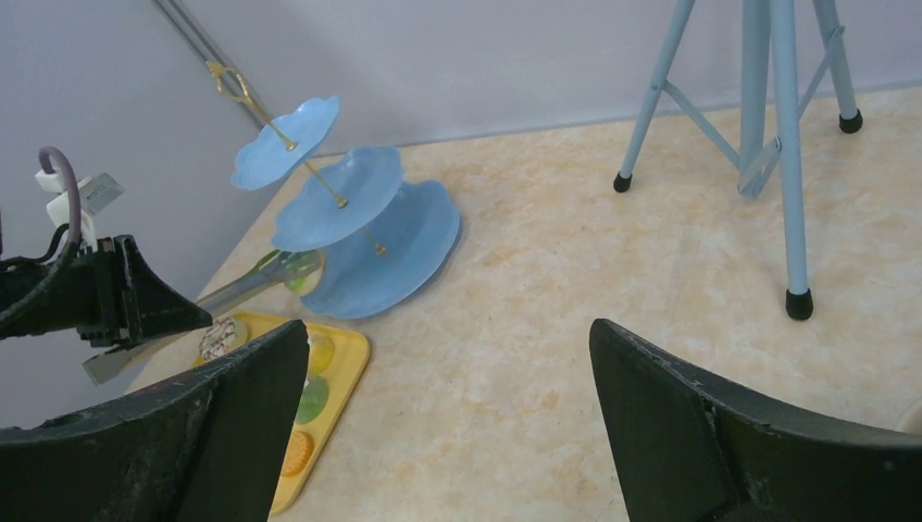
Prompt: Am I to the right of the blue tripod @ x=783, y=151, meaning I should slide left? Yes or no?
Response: No.

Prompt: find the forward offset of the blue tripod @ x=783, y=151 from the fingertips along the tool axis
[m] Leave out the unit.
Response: 0.206

